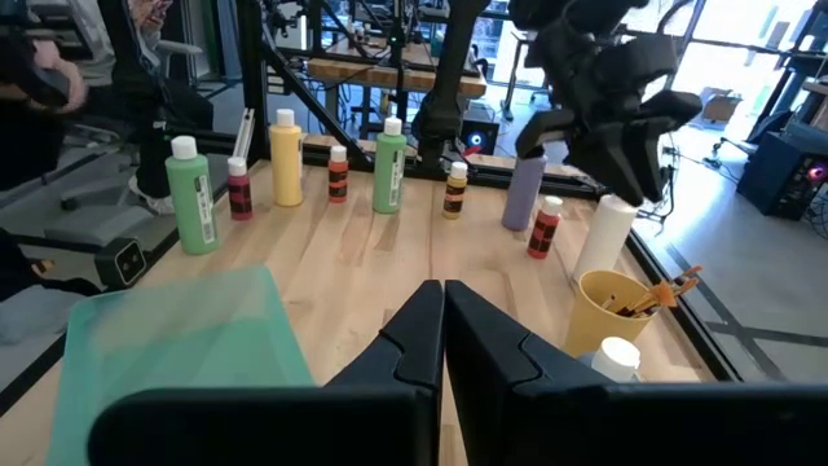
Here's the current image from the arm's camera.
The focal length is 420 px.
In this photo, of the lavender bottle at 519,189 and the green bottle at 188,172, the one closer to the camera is the green bottle.
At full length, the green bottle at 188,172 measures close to 6 inches.
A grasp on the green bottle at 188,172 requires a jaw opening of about 2 inches.
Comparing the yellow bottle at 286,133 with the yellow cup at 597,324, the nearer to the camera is the yellow cup.
